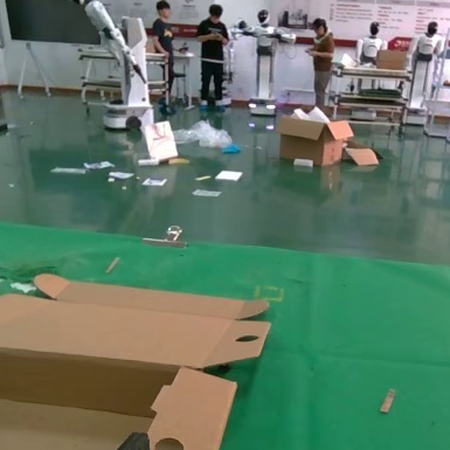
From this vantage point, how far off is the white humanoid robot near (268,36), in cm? 587 centimeters
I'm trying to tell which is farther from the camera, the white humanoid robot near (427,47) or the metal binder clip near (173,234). the white humanoid robot
